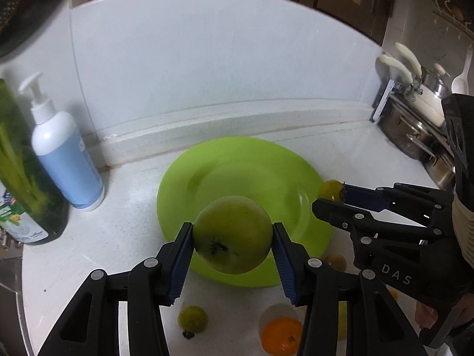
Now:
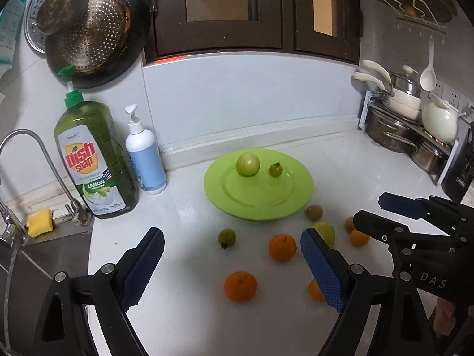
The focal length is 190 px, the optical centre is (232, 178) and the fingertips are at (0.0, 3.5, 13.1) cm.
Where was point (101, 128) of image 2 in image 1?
out of view
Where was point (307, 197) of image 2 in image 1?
[327, 239]
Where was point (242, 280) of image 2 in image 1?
out of view
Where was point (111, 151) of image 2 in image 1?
[7, 160]
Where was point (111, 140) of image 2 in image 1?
[4, 143]
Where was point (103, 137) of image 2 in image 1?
out of view
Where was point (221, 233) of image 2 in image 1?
[183, 313]
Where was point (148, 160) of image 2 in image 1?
[67, 163]
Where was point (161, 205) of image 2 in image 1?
[99, 229]
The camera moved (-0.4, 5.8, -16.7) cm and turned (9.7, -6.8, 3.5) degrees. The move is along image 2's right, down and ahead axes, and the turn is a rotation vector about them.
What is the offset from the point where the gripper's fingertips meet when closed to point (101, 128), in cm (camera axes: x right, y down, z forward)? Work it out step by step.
In image 1: out of view, so can't triangulate
Depth ≈ 24.4 cm
Right of the camera ≈ -20.9 cm
Down from the camera ≈ -7.9 cm
Offset = (right, down, depth) − fingertips = (-20.9, -7.9, 24.4) − (0.0, 3.5, 13.1) = (-20.9, -11.4, 11.3) cm
Between the fingers? no
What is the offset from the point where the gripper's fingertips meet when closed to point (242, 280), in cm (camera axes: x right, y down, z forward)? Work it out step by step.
In image 1: out of view, so can't triangulate
Depth ≈ 20.6 cm
Right of the camera ≈ 1.3 cm
Down from the camera ≈ 12.3 cm
Offset = (right, down, depth) − fingertips = (1.3, 12.3, 20.6) − (0.0, 3.5, 13.1) = (1.3, 8.8, 7.5) cm
Between the fingers? no
